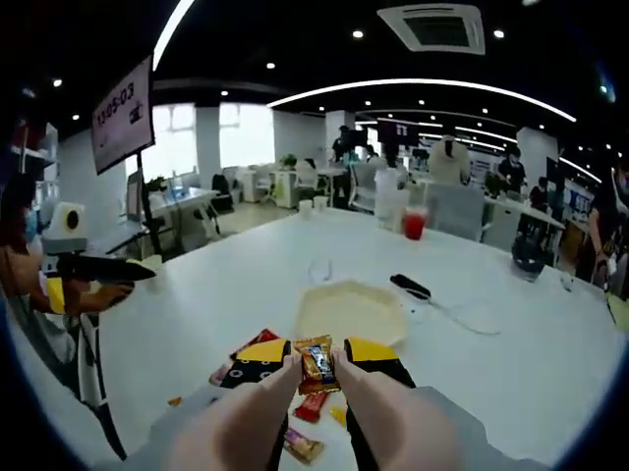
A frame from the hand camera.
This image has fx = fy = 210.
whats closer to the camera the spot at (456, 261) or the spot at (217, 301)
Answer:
The spot at (217, 301).
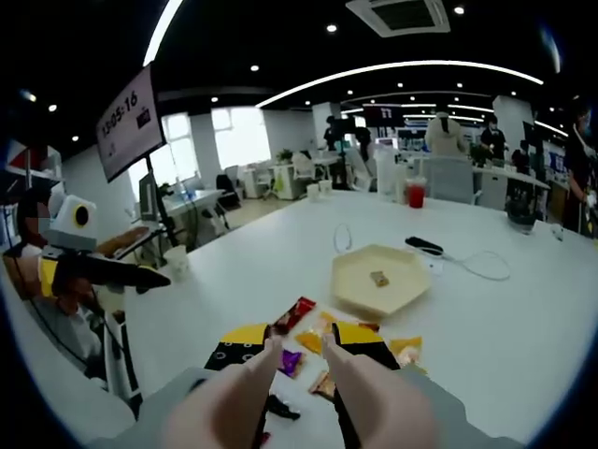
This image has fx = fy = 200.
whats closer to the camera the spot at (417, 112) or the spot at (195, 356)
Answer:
The spot at (195, 356).
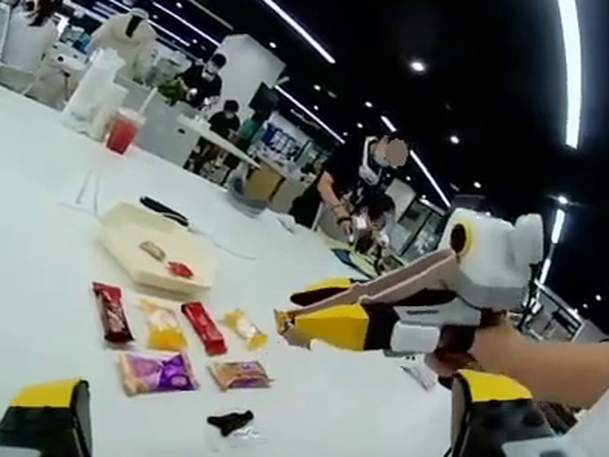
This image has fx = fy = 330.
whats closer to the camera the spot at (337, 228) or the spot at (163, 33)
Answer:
The spot at (337, 228).
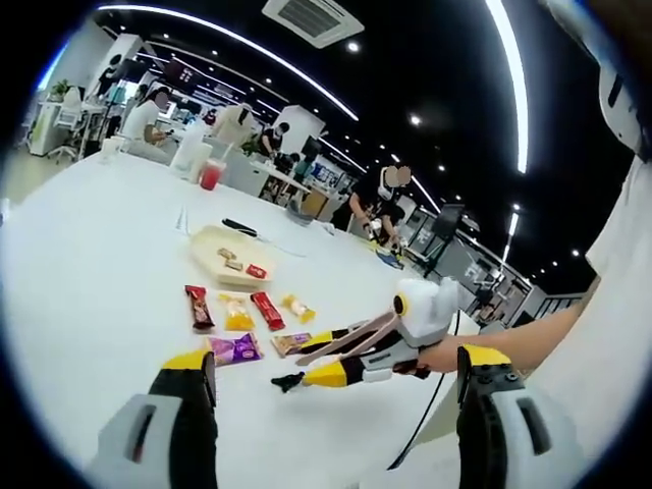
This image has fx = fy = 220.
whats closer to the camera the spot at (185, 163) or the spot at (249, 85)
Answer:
The spot at (185, 163).
